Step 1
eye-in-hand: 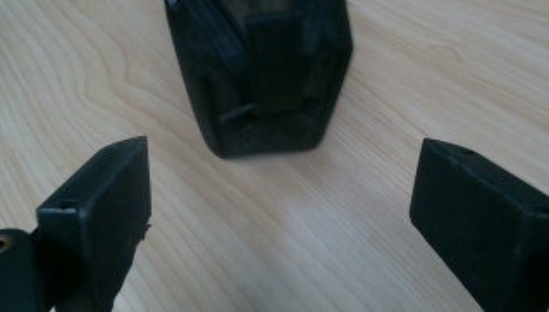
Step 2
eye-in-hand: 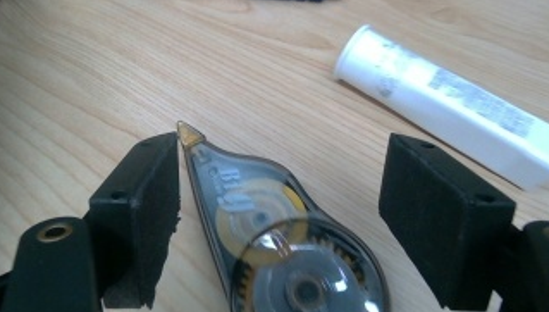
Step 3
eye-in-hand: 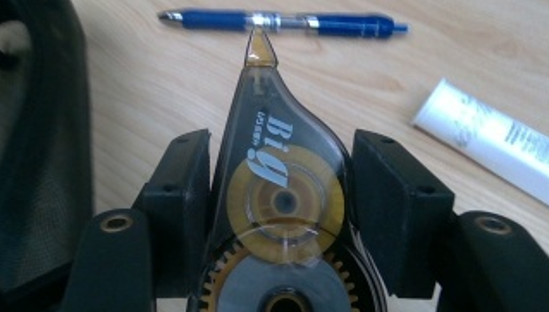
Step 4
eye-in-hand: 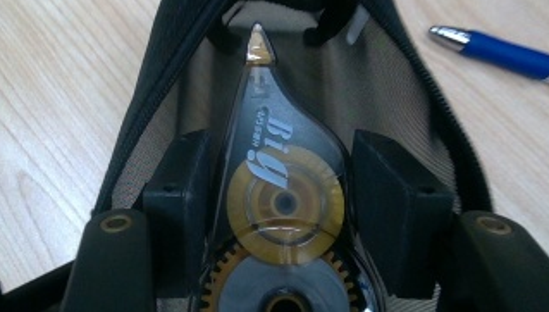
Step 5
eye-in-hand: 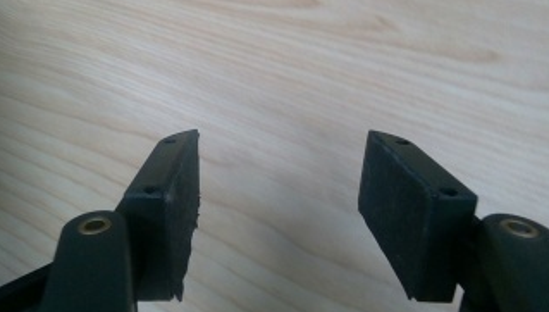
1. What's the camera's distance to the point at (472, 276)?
7 cm.
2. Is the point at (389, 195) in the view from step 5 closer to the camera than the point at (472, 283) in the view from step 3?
Nope.
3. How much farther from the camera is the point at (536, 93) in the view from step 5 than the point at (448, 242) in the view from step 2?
9 cm.
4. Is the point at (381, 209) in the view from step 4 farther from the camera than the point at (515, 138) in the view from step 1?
Nope.
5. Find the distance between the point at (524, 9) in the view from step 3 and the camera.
24 cm.
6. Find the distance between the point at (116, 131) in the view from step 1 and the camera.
19 cm.
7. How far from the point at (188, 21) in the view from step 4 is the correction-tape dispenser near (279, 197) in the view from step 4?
5 cm.
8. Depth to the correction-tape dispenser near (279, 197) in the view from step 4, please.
9 cm.
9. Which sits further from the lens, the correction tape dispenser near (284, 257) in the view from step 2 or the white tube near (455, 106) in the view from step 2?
The white tube.
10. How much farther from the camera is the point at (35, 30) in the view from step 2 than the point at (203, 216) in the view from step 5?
4 cm.
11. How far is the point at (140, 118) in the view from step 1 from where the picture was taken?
20 cm.
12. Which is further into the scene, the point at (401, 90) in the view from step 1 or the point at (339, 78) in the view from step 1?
The point at (401, 90) in the view from step 1.
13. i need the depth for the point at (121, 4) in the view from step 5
18 cm.
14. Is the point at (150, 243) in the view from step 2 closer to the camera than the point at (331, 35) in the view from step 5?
Yep.
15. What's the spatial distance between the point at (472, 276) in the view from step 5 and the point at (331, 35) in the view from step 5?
13 cm.
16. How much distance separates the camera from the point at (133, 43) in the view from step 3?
22 cm.
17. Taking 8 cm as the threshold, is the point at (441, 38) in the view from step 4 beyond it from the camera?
Yep.
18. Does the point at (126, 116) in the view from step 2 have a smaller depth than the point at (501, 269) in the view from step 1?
Nope.
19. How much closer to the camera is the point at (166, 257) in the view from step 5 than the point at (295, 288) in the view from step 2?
4 cm.
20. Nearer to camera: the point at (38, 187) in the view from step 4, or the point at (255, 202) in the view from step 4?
The point at (255, 202) in the view from step 4.
